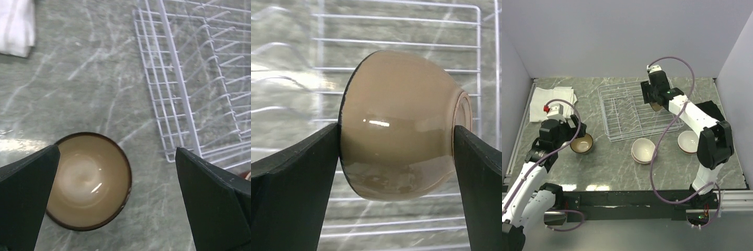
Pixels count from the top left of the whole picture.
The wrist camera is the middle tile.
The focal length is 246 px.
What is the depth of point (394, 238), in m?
0.309
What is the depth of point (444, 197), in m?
0.318
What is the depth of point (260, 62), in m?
0.291
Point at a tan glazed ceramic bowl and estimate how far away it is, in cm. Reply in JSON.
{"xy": [400, 108], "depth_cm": 13.6}
